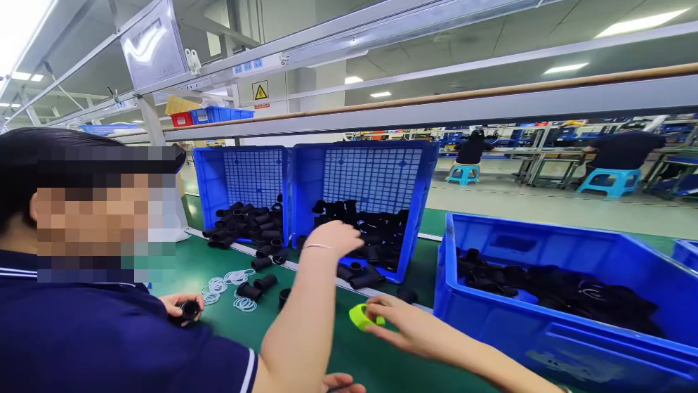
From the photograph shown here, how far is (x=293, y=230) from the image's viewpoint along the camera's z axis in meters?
0.739

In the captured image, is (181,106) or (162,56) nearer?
(162,56)

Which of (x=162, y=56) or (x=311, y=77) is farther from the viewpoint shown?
(x=311, y=77)

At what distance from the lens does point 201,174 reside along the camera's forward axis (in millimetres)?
704

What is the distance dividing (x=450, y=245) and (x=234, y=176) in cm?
78.5

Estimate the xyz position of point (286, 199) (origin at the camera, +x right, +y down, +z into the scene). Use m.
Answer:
(-0.203, 0.013, 0.714)

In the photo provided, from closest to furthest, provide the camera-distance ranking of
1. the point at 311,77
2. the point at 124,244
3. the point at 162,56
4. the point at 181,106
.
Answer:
1. the point at 124,244
2. the point at 162,56
3. the point at 181,106
4. the point at 311,77

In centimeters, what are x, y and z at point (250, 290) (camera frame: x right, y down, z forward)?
(-23.6, 31.0, 49.9)

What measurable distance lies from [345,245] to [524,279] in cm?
59.1

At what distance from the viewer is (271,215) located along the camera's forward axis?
80.2cm

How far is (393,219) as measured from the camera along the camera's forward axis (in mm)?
772

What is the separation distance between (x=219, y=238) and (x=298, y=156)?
0.476 m

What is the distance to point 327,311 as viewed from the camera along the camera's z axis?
0.301 m

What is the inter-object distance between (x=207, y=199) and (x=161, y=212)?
0.180 m

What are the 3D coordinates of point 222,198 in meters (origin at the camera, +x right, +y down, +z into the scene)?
(-0.536, 0.012, 0.848)

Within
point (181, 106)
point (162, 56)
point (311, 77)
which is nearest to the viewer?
point (162, 56)

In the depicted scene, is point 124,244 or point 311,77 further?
point 311,77

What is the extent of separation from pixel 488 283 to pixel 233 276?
26.26 inches

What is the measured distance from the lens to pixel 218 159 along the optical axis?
31.09 inches

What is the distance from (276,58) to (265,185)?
0.542 m

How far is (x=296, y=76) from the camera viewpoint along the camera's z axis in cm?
192.5

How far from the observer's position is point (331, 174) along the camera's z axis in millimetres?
806

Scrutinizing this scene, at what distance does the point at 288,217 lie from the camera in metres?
0.726
